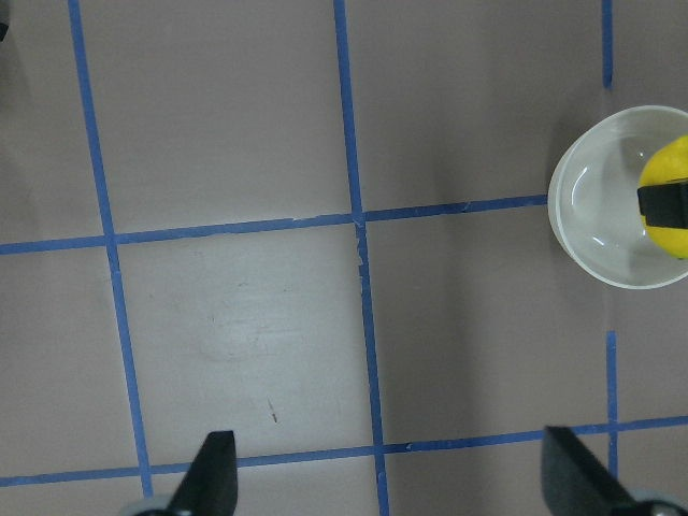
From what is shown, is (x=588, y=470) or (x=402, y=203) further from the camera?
(x=402, y=203)

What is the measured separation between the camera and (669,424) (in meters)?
0.512

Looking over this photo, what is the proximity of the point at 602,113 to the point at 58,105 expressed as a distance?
51.0 centimetres

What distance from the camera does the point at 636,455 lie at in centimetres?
51.6

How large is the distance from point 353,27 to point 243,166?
0.533 ft

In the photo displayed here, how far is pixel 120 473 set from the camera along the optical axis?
514 millimetres

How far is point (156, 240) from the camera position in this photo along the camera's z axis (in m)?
0.481

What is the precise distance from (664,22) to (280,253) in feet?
1.373

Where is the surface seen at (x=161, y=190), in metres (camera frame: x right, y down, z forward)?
(-0.178, -0.063, 0.474)

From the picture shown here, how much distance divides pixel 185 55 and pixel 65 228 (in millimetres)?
201

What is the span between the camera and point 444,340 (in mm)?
497

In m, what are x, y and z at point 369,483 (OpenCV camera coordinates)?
(0.021, 0.236, 0.518)

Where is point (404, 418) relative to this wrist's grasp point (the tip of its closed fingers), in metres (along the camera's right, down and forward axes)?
(0.045, 0.107, 0.348)

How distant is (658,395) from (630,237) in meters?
0.168

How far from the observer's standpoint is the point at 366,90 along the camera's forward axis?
462 millimetres

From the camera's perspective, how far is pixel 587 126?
46.9cm

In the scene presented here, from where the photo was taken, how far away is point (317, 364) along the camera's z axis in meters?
0.499

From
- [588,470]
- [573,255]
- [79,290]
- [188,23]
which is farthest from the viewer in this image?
[79,290]

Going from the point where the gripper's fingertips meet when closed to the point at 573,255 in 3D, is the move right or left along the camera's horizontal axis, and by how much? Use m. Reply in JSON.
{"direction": "right", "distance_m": 0.177}

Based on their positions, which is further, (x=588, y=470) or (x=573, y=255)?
(x=573, y=255)

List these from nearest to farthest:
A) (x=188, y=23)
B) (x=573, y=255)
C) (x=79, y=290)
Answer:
(x=573, y=255) → (x=188, y=23) → (x=79, y=290)

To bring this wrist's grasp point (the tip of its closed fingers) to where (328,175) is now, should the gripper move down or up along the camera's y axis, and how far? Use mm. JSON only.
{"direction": "up", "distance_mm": 136}

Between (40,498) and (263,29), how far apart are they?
0.526 metres

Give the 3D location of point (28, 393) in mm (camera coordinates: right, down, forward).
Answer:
(-324, 139, 501)

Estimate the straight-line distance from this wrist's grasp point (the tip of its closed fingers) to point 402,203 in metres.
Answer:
0.338

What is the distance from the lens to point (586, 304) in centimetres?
49.3

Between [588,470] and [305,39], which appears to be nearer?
[588,470]
